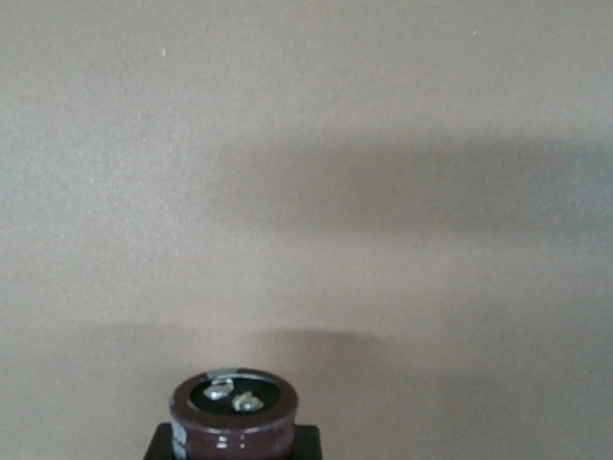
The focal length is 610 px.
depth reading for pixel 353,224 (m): 0.201
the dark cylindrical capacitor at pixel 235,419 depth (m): 0.131
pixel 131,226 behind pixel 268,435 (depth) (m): 0.073
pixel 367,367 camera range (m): 0.203
